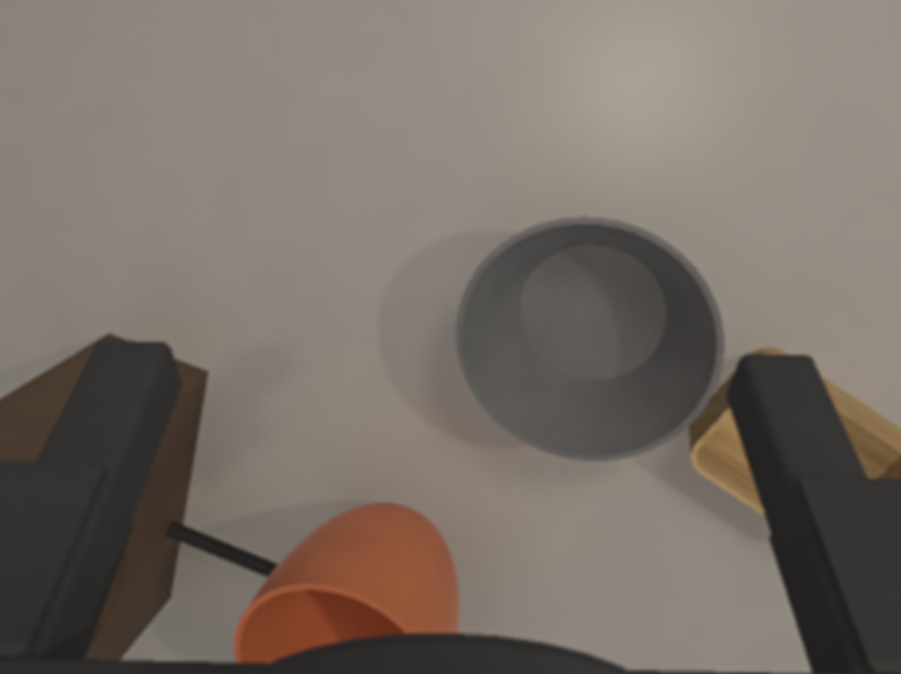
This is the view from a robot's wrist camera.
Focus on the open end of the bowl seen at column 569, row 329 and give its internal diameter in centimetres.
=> 8.6 cm
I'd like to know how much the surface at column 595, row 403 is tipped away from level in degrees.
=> 61°
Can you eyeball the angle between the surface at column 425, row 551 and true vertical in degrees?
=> 12°
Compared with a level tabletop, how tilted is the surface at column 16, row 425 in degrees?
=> 90°
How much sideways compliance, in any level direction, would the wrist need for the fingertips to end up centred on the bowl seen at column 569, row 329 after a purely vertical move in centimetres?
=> 4.8 cm
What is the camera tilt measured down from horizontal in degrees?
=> 63°
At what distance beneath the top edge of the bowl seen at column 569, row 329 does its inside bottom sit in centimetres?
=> 2.9 cm
